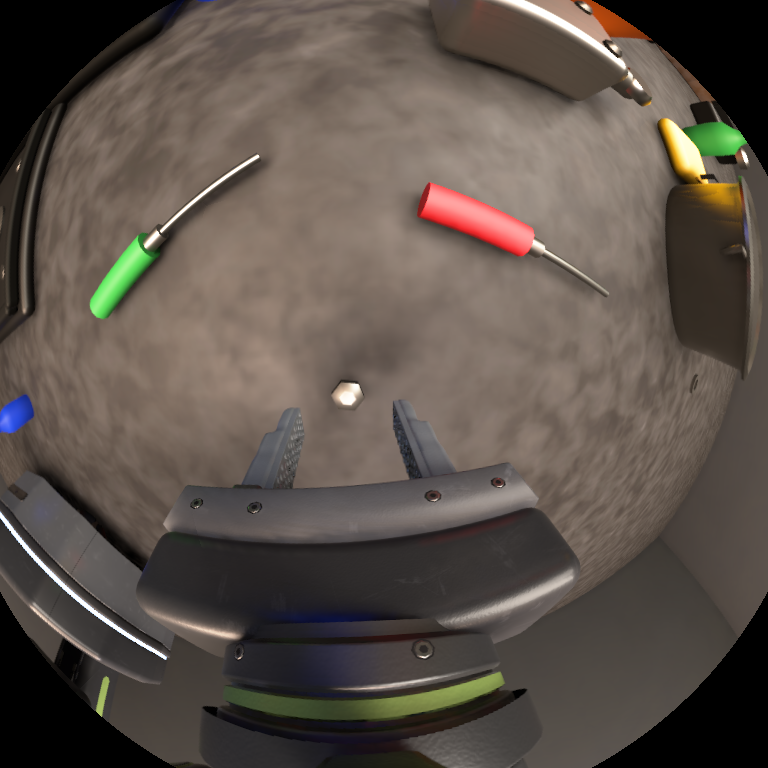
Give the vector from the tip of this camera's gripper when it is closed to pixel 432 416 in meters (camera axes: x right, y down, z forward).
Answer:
(0.065, 0.007, 0.064)

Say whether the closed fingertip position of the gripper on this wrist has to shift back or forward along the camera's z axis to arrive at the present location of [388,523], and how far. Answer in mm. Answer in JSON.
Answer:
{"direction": "back", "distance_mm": 102}

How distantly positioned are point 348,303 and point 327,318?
1.9 centimetres

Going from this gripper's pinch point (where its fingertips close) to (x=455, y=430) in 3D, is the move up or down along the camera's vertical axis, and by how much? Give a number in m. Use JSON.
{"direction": "down", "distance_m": 0.022}

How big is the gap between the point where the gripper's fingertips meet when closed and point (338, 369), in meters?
0.05

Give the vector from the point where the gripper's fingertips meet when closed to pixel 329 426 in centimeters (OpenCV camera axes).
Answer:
(-2.3, 1.5, 5.5)

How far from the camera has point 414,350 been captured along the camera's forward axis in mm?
202

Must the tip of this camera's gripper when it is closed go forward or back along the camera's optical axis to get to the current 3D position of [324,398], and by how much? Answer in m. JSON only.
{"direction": "forward", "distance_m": 0.046}

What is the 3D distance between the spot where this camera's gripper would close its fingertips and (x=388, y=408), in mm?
62

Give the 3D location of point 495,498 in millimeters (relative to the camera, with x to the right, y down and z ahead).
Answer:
(31, 32, 64)

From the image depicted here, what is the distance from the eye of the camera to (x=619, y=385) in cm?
25.0

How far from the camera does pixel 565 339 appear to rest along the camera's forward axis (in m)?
0.21

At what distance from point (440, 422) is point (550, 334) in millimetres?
135

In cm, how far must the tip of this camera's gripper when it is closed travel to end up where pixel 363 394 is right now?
4.7

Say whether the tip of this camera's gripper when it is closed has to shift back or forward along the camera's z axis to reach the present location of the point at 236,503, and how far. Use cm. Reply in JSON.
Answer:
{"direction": "back", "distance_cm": 9.8}

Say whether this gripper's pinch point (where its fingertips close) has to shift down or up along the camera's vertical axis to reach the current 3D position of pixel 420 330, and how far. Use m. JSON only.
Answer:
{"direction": "up", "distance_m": 0.062}

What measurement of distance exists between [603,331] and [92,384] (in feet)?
1.91

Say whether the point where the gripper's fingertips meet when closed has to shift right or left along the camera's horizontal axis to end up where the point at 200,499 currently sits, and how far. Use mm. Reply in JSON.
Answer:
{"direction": "left", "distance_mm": 34}

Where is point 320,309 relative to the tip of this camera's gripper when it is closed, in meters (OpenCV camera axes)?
(-0.023, -0.075, 0.021)

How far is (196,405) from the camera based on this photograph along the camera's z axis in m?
0.19
